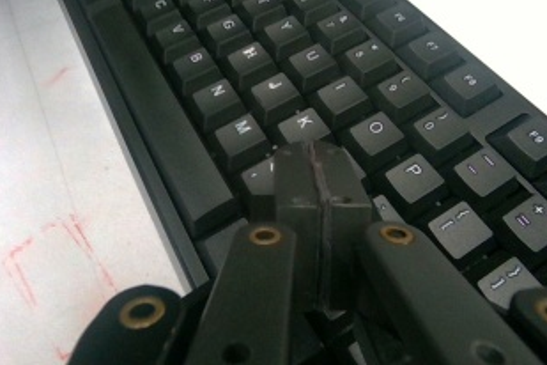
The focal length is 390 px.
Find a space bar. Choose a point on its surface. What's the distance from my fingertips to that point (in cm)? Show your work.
Where the fingertips would meet: at (302, 181), depth ≈ 11.2 cm
Space bar: at (206, 202), depth ≈ 11.9 cm
Ahead = object depth - fingertip depth = 11.9 - 11.2 = 0.7 cm
Right of the fingertips ≈ -2.9 cm
Down from the fingertips ≈ 0.7 cm
Straight-line distance = √(ahead² + right² + down²) = √(0.7² + (-2.9)² + 0.7²) = 3.1 cm
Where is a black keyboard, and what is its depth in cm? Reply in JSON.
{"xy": [257, 48], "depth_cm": 14.8}
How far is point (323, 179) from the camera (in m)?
0.083
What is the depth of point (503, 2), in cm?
18.5
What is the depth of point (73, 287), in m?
0.125
